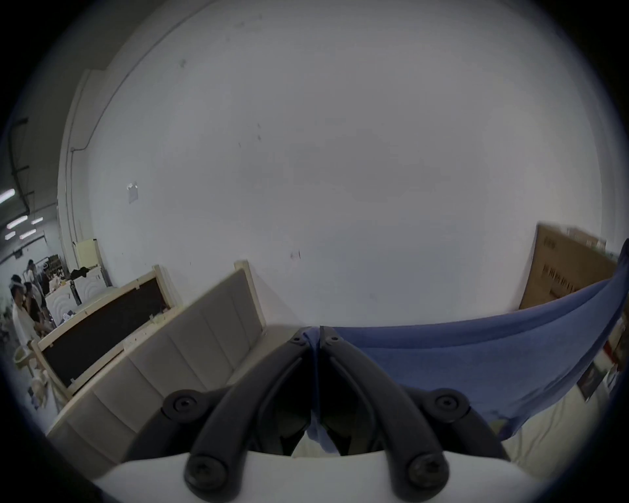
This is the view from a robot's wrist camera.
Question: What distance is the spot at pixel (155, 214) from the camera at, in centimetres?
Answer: 96.3cm

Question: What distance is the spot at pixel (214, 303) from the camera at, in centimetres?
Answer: 62.5cm

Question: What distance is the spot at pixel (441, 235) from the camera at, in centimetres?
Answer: 63.5cm

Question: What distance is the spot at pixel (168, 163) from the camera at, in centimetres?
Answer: 82.1cm

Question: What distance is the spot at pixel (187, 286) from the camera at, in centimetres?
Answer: 107.1cm

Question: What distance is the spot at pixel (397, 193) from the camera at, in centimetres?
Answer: 63.2cm

